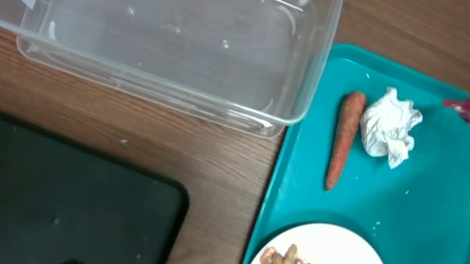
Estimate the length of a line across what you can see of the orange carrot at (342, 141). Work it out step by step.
True span ≈ 12.4 cm
Opposite edges: (329, 190), (357, 92)
Apparent span = √((357 - 329)² + (190 - 92)²) = 102 px
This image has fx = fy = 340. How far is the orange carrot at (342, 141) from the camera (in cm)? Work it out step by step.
Depth = focal length · true span / apparent span = 340 · 12.4 / 102 = 41.3 cm
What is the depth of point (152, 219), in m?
0.39
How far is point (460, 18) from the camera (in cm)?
47.2
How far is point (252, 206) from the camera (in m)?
0.41
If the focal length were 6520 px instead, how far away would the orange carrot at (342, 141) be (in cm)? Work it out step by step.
Depth = focal length · true span / apparent span = 6520 · 12.4 / 102 = 792.6 cm
